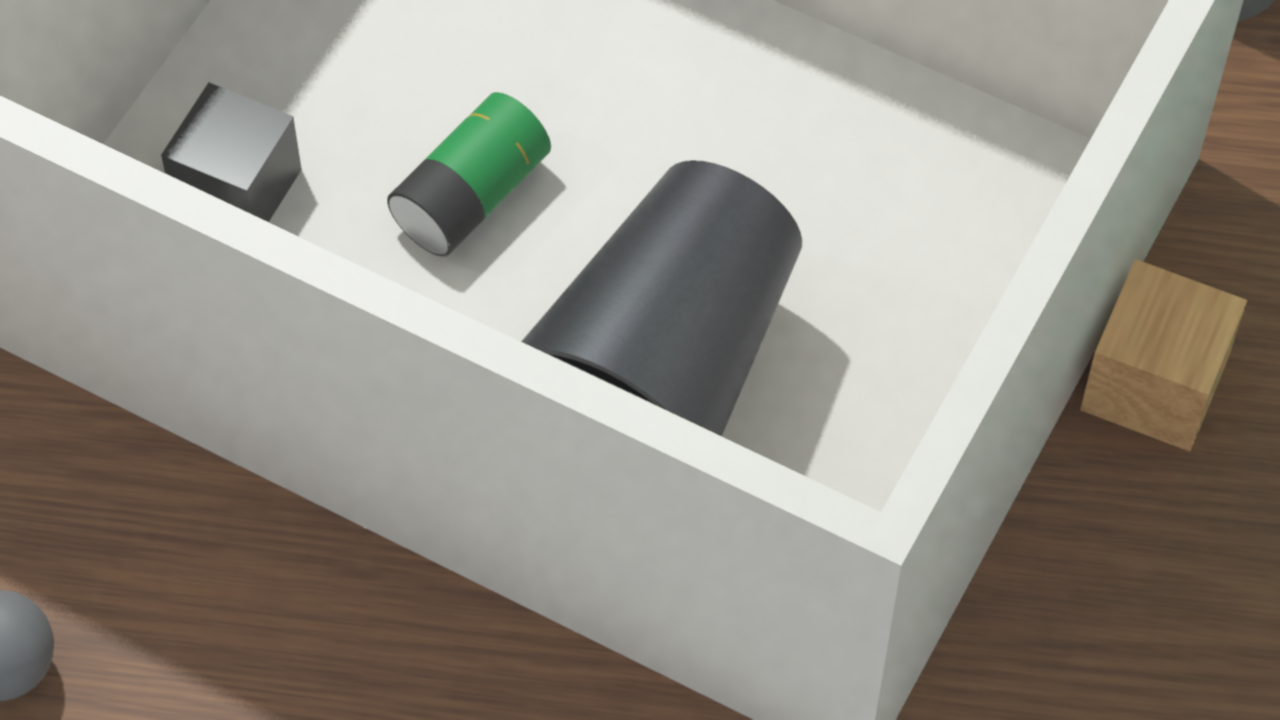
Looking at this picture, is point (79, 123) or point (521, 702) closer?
point (521, 702)

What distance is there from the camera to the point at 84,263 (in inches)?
44.83

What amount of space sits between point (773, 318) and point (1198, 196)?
0.589 ft

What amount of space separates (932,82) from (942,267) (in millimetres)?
87

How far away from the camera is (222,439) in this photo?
120.6 centimetres

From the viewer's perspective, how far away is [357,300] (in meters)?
1.06

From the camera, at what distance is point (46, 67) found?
47.70 inches

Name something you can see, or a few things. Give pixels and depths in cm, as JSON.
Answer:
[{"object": "cup", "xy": [679, 293], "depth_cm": 116.3}, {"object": "battery", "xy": [469, 174], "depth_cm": 124.3}]

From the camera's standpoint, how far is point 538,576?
3.810ft

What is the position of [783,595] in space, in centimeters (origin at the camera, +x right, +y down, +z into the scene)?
(4.8, 7.8, 107.1)

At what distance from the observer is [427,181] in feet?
4.07

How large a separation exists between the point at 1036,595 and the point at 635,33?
29.2 cm

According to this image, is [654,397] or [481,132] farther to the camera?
[481,132]

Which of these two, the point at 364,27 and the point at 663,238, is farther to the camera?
the point at 364,27

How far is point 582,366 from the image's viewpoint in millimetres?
1218

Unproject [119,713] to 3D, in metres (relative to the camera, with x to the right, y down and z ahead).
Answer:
(-0.188, 0.128, 1.168)

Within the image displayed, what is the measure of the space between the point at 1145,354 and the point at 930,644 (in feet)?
0.44

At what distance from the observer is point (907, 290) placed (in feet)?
4.12
